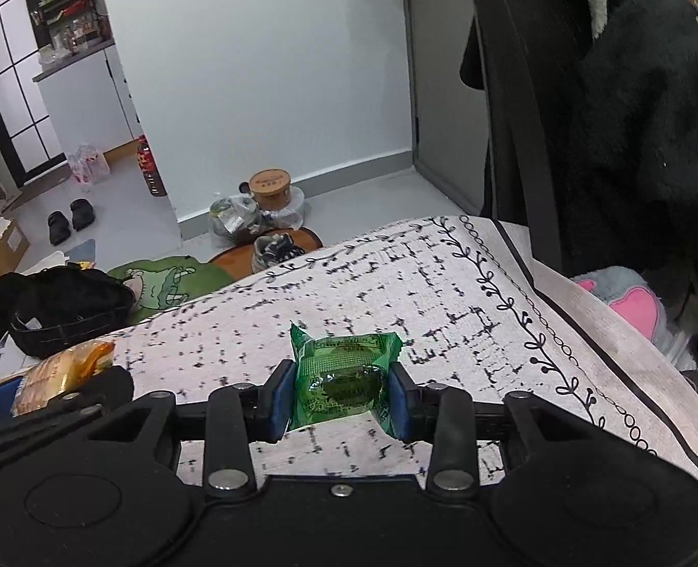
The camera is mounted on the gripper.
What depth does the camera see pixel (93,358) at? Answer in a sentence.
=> Pixel (93,358) has a depth from the camera of 0.133 m.
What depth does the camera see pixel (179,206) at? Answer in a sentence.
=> Pixel (179,206) has a depth from the camera of 1.235 m.
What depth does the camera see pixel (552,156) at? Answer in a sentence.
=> Pixel (552,156) has a depth from the camera of 0.261 m.
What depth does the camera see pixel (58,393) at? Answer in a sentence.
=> Pixel (58,393) has a depth from the camera of 0.118 m.
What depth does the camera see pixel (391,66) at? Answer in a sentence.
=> Pixel (391,66) has a depth from the camera of 1.164 m.
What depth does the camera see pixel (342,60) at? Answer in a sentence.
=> Pixel (342,60) has a depth from the camera of 1.100 m.
